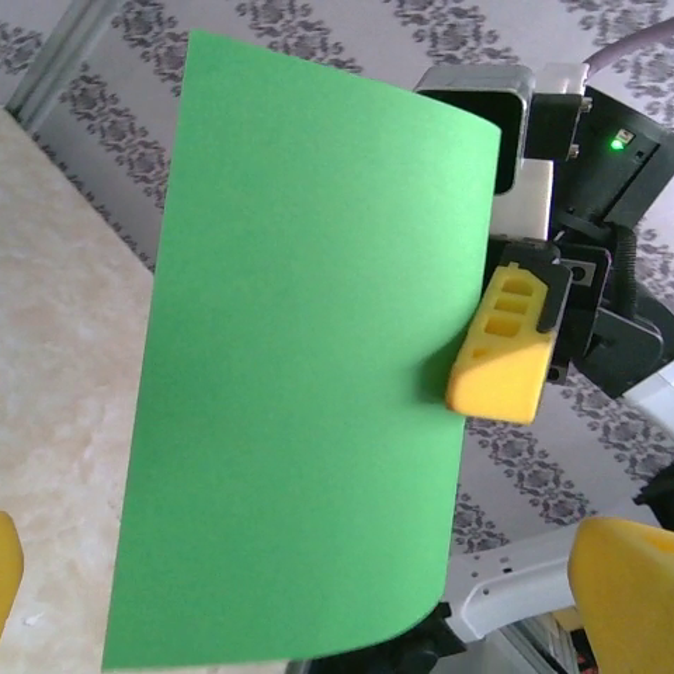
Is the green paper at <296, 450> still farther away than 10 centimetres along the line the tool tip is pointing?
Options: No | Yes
No
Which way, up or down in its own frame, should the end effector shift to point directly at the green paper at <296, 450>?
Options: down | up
down
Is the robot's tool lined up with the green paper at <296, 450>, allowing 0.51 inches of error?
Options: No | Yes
No
